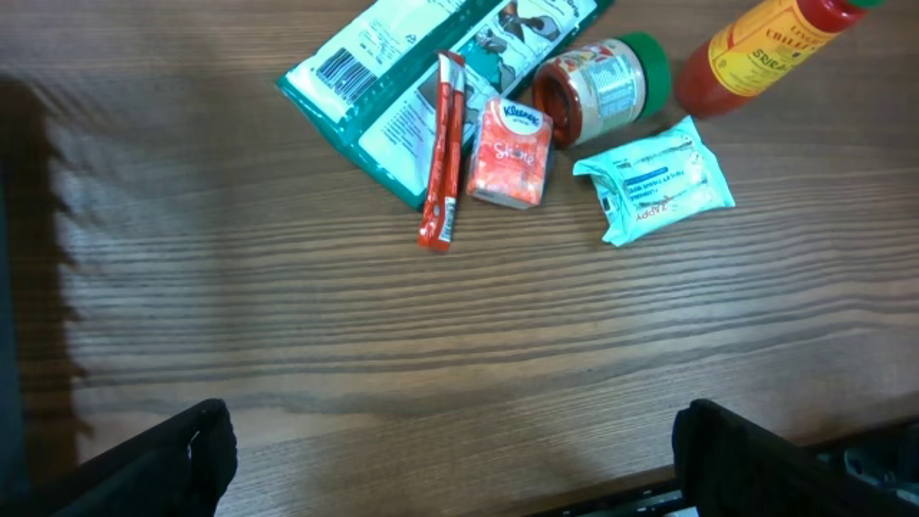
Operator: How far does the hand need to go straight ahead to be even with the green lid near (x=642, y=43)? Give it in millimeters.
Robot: 306 millimeters
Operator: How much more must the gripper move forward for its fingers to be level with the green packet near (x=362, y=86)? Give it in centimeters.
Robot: 29.5 centimeters
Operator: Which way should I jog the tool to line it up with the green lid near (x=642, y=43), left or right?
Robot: right
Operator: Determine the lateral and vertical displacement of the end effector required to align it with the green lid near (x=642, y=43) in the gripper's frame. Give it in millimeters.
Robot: right: 134 millimeters; up: 65 millimeters
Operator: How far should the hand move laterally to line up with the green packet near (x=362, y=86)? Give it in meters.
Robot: left: 0.073 meters
